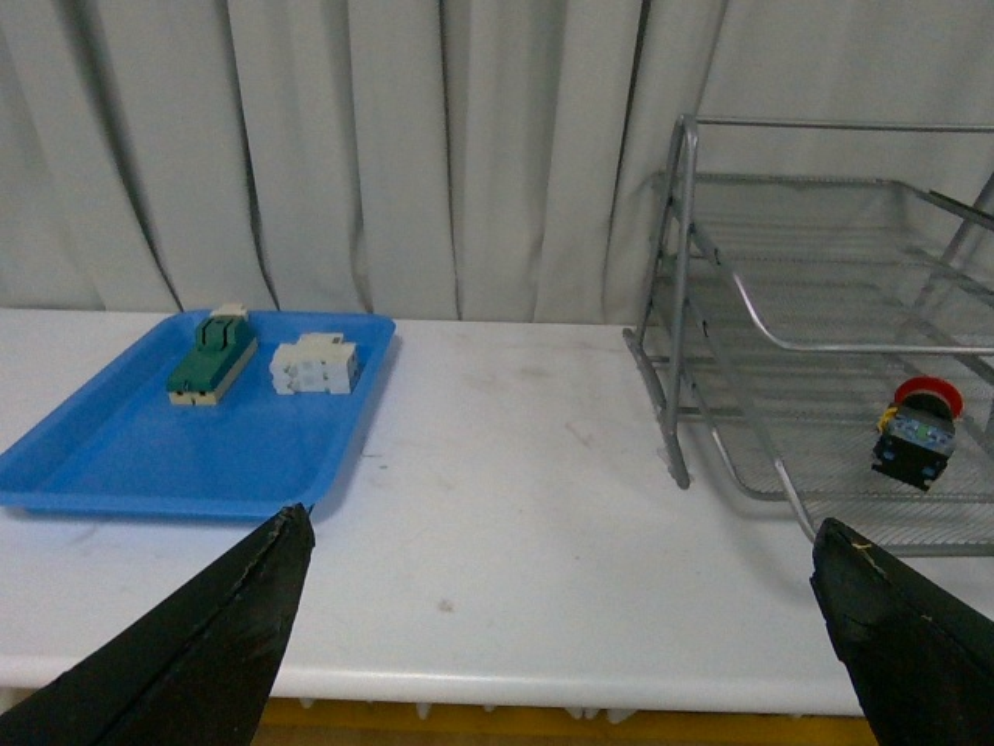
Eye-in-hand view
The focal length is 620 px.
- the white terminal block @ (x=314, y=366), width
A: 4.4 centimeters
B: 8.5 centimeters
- B: 8.5 centimeters
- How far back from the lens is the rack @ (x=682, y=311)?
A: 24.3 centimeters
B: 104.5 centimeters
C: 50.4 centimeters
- C: 50.4 centimeters
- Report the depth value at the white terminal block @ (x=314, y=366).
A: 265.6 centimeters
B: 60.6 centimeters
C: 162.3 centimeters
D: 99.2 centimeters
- B: 60.6 centimeters
